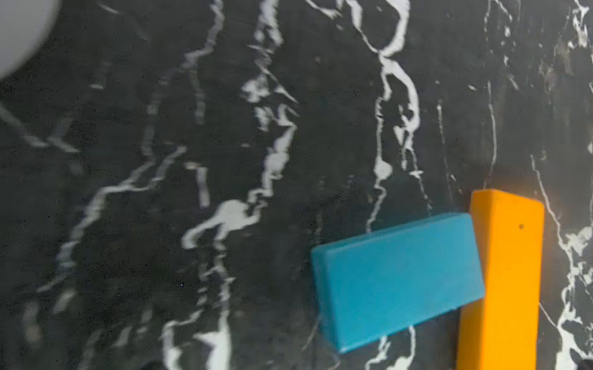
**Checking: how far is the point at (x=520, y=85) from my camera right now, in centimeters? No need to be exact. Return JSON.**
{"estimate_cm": 17}

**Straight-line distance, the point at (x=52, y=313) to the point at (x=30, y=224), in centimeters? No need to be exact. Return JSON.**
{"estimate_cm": 2}

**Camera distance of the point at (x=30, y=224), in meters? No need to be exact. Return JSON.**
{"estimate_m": 0.12}

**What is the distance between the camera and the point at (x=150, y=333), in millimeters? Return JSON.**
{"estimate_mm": 130}

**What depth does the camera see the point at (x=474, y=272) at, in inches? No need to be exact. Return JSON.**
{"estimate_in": 6}

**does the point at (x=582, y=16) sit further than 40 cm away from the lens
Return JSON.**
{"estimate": false}

